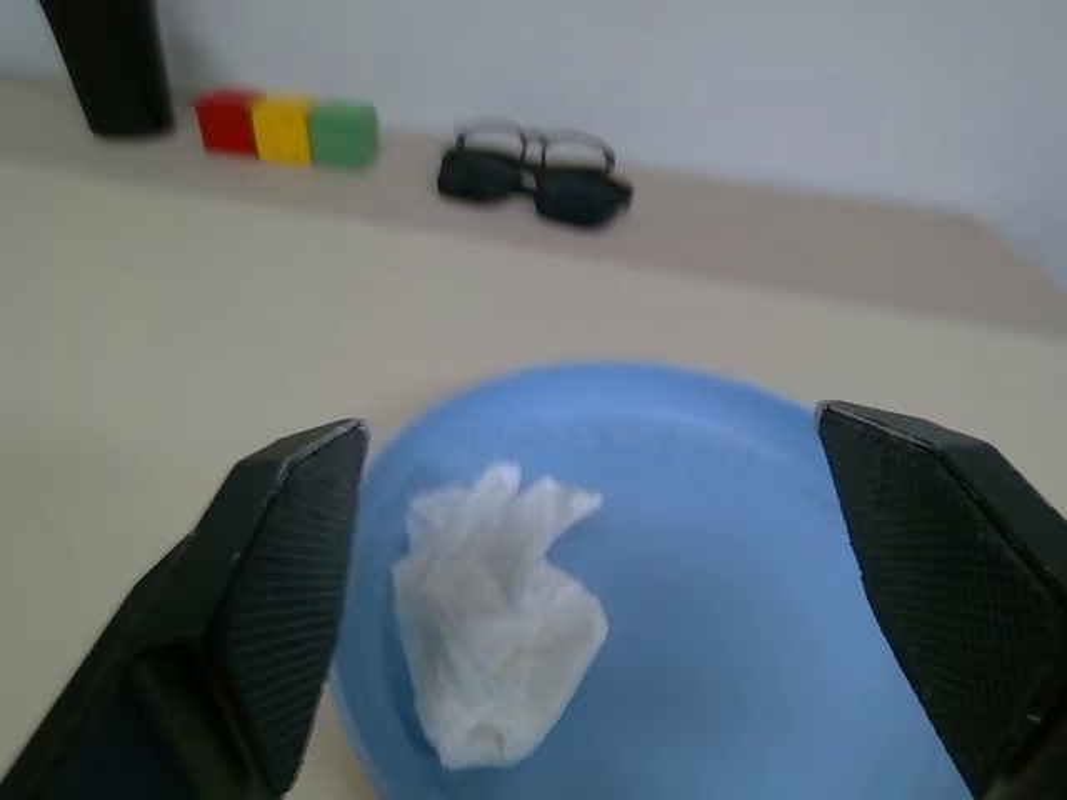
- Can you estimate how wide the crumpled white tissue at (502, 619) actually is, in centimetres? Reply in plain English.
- Edge to edge, the crumpled white tissue at (502, 619) spans 6.0 cm.
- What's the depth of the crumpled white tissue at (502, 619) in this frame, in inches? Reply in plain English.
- In this image, the depth of the crumpled white tissue at (502, 619) is roughly 7.3 in.
